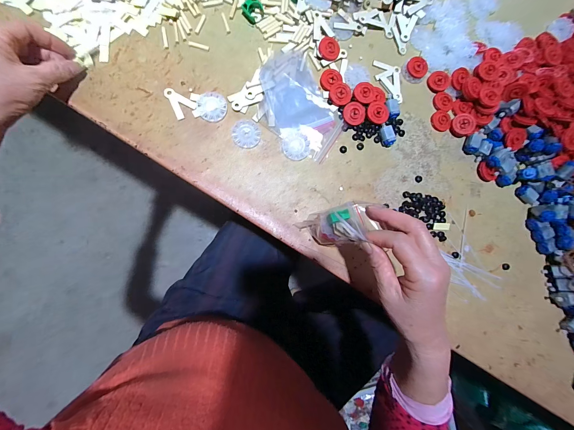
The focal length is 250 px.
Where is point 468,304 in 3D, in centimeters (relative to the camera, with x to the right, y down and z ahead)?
(27.0, 13.4, 37.9)

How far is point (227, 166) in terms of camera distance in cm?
34.8

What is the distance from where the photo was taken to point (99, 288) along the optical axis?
0.94 metres

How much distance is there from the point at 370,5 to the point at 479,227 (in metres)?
0.38

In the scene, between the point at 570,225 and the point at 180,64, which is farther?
the point at 570,225

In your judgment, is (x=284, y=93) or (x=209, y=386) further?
(x=284, y=93)

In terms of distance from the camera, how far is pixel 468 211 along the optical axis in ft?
1.29

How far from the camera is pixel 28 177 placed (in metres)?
0.91

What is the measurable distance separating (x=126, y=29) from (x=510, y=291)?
67.0 centimetres

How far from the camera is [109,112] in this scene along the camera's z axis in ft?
1.09

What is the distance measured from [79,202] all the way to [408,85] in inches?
44.07

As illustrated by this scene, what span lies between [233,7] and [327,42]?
0.476 ft

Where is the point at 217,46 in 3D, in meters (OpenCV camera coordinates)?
(-0.100, -0.241, 0.363)

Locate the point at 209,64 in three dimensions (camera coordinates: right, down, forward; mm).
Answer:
(-109, -212, 360)

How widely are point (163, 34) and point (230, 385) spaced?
1.448ft

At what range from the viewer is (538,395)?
37.1 centimetres

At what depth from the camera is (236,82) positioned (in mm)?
361

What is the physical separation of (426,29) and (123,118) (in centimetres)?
47.3

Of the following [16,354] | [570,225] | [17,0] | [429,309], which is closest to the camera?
[429,309]

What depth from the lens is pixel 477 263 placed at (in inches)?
15.20

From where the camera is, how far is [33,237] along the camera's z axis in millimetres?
888

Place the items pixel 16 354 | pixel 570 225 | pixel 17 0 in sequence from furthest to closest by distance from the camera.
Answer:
1. pixel 16 354
2. pixel 570 225
3. pixel 17 0
